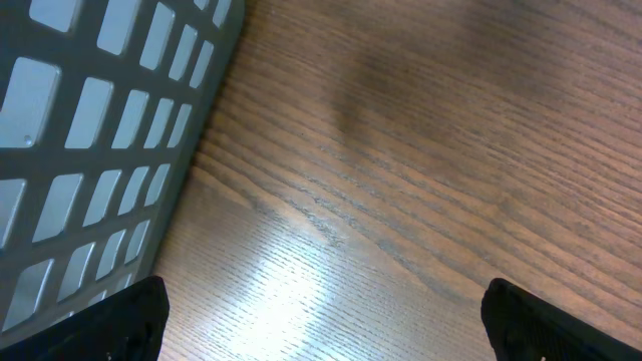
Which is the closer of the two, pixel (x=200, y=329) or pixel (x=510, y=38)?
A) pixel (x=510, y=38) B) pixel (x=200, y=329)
A) pixel (x=510, y=38)
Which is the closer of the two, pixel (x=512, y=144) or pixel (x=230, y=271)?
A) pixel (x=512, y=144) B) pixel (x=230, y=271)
A) pixel (x=512, y=144)
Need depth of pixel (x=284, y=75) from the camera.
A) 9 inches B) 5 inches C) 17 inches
A) 9 inches
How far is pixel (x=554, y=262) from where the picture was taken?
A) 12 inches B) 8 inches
B) 8 inches
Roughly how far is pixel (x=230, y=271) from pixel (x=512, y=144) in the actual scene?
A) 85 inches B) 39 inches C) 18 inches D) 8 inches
D) 8 inches
